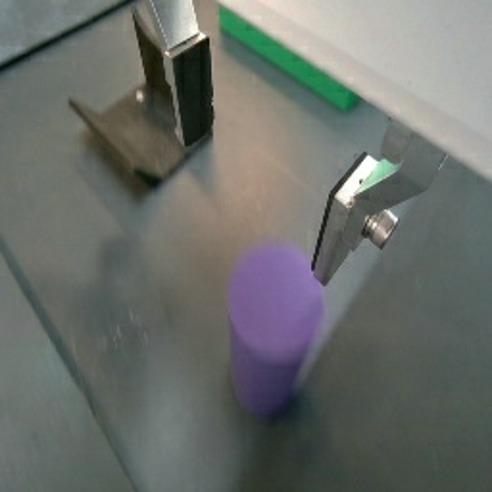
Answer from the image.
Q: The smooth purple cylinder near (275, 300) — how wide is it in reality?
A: 4.2 cm
